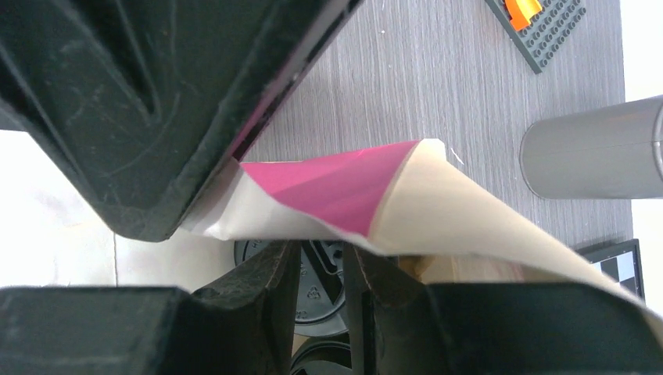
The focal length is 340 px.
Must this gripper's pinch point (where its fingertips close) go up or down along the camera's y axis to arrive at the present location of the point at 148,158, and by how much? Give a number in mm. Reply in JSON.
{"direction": "up", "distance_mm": 23}

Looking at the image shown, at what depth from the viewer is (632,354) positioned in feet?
0.10

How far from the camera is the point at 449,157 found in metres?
0.38

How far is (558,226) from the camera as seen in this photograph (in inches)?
17.57

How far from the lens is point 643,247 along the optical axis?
508 millimetres

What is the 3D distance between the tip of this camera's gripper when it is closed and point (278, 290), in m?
0.07

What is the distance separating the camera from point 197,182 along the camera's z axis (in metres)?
0.06

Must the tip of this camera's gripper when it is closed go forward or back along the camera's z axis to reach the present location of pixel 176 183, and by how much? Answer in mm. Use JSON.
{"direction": "back", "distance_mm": 93}

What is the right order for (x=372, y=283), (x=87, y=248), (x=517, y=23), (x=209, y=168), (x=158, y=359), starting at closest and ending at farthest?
1. (x=158, y=359)
2. (x=209, y=168)
3. (x=372, y=283)
4. (x=87, y=248)
5. (x=517, y=23)

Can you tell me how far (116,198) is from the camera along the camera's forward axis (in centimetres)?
6.3

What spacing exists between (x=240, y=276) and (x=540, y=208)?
1.498ft

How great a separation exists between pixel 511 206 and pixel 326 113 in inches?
10.31

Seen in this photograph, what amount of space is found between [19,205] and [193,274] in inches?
5.18

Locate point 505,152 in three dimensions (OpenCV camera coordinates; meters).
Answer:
(0.220, -0.048, 0.415)

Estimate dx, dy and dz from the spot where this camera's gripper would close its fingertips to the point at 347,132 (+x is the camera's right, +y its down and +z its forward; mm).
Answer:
(23, -77, 189)

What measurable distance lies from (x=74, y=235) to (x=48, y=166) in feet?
0.18

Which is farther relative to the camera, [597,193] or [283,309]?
[597,193]

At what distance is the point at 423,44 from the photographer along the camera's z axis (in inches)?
14.71

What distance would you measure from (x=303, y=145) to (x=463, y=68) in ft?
0.72

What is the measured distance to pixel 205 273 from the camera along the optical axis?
28.0cm

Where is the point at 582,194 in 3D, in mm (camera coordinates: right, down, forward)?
(294, 3, 386)

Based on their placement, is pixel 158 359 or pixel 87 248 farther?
pixel 87 248

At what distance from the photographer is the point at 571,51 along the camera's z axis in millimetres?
463

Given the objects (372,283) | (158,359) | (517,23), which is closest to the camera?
(158,359)

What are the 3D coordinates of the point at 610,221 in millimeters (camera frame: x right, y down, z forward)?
(410, 43, 484)

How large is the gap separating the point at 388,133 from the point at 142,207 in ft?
1.03

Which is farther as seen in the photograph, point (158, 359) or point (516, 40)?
point (516, 40)
